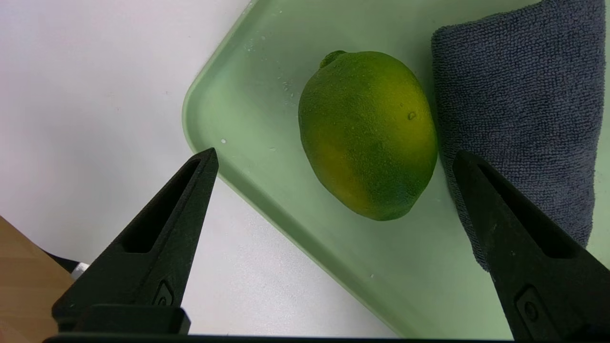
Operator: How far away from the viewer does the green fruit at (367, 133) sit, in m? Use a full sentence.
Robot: The camera is separated from the green fruit at (367, 133) by 0.125 meters.
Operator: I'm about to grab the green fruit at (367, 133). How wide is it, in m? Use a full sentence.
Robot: To grasp the green fruit at (367, 133), the gripper must open about 0.057 meters.
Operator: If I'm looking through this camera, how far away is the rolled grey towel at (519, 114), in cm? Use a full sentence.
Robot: Along the camera's viewing axis, the rolled grey towel at (519, 114) is 13.3 centimeters out.
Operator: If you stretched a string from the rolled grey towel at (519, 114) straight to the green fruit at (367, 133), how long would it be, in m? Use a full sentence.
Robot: The straight-line distance between the rolled grey towel at (519, 114) and the green fruit at (367, 133) is 0.069 meters.
